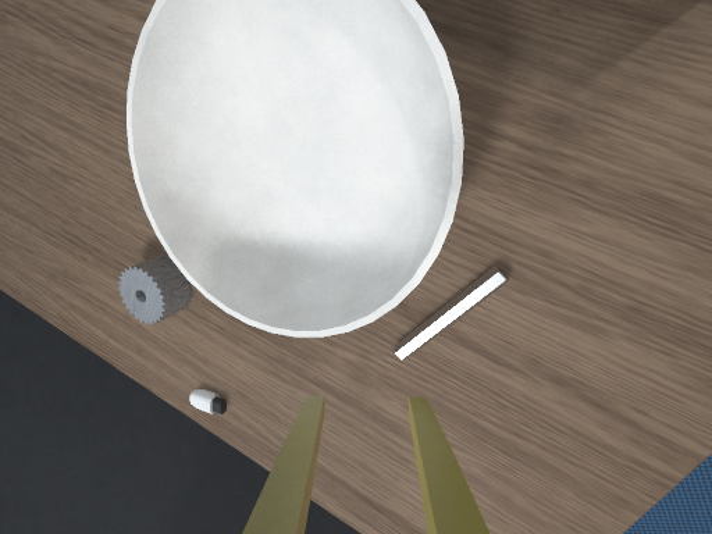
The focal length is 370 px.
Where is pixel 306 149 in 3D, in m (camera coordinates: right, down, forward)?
(-0.024, -0.058, 0.184)

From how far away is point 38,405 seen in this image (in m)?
0.55

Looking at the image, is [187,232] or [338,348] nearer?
[187,232]

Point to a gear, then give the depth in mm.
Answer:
[155,289], 227 mm

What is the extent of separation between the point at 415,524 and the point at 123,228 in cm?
27.4

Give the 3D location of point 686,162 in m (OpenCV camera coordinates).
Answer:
(0.119, -0.038, 0.134)

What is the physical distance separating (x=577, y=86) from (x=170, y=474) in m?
0.62

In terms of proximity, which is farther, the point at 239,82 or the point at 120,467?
the point at 120,467

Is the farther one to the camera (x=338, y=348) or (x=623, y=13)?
(x=338, y=348)

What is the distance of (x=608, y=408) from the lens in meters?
0.17

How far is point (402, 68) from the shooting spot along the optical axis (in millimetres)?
144

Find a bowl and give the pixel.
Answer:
(296, 153)

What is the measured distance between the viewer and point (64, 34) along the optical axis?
225 millimetres

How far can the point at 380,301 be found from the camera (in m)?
0.15

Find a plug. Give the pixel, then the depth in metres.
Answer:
[207,401], 0.261 metres

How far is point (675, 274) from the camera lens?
0.478ft

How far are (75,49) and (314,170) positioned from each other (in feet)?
0.57

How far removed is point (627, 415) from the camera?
0.17 meters

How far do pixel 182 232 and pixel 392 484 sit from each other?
19.3cm

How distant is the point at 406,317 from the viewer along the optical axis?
195 millimetres
